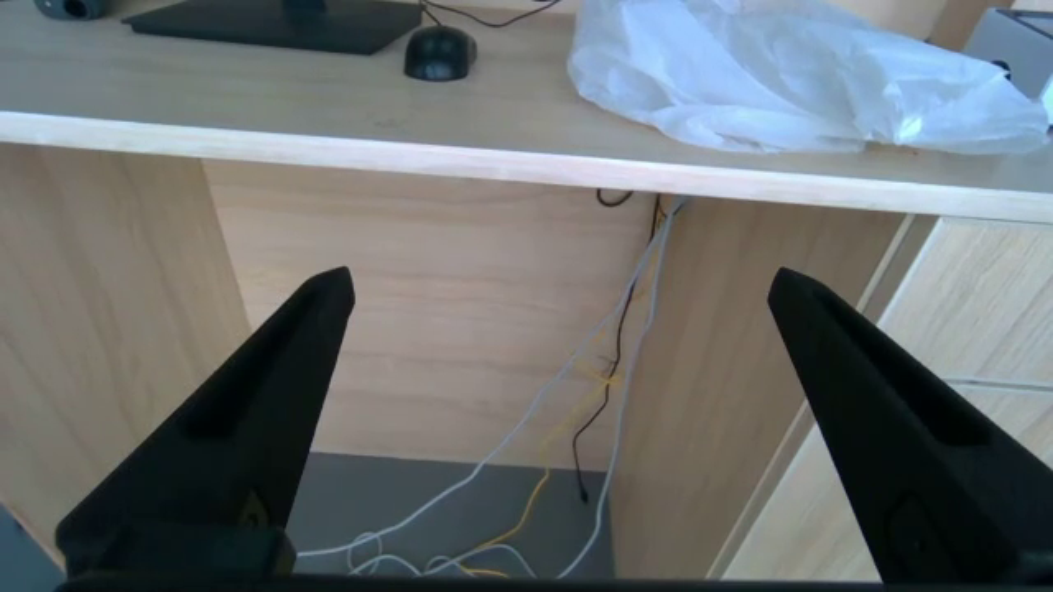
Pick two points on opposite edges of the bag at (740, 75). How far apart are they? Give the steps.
True span ≈ 24.7 cm
Opposite edges: (570, 74), (1006, 78)
Span in pixels = √((1006 - 570)² + (78 - 74)²) = 436 px
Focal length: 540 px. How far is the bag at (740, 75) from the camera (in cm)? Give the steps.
Distance = focal length × true span / span in pixels = 540 × 24.7 / 436 = 30.6 cm
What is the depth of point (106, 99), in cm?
33.9
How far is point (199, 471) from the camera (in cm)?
7.5
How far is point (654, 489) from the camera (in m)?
0.845
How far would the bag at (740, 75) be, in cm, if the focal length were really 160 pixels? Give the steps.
Distance = focal length × true span / span in pixels = 160 × 24.7 / 436 = 9.1 cm
